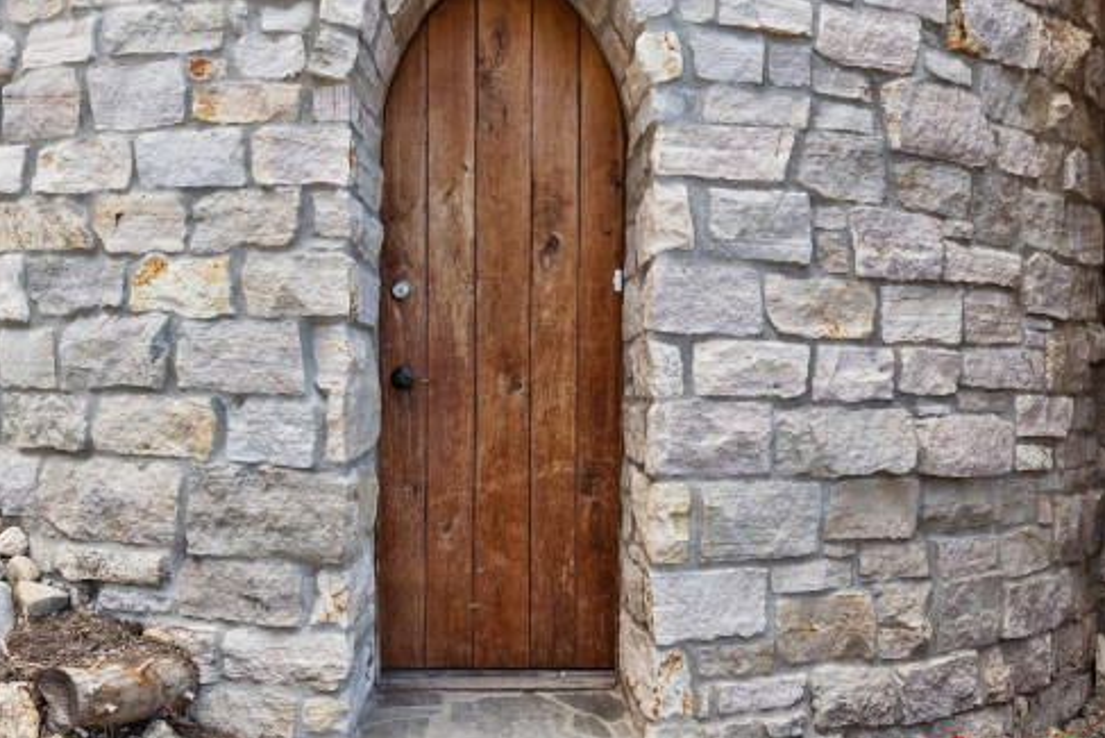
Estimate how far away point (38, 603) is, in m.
2.601
